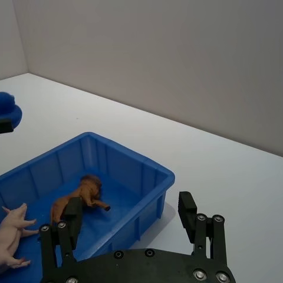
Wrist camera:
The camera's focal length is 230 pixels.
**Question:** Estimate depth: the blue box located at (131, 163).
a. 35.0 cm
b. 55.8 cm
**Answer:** a. 35.0 cm

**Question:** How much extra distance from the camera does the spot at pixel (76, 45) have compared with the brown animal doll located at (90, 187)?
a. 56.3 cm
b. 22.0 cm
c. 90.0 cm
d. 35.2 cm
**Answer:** d. 35.2 cm

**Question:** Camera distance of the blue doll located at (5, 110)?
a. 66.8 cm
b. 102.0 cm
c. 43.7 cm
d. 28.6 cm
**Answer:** d. 28.6 cm

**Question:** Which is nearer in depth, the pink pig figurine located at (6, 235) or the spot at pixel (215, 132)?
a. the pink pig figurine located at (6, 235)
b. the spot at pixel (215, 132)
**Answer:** a. the pink pig figurine located at (6, 235)

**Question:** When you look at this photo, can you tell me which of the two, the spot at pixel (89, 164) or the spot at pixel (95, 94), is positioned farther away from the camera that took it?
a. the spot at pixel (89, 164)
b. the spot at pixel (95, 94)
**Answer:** b. the spot at pixel (95, 94)

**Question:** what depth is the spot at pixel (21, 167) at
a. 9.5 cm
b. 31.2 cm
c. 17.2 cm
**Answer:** b. 31.2 cm

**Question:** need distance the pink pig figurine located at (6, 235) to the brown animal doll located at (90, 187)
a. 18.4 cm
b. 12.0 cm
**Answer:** b. 12.0 cm

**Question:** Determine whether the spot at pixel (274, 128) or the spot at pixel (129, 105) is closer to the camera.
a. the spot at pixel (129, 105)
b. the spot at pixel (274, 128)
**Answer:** b. the spot at pixel (274, 128)

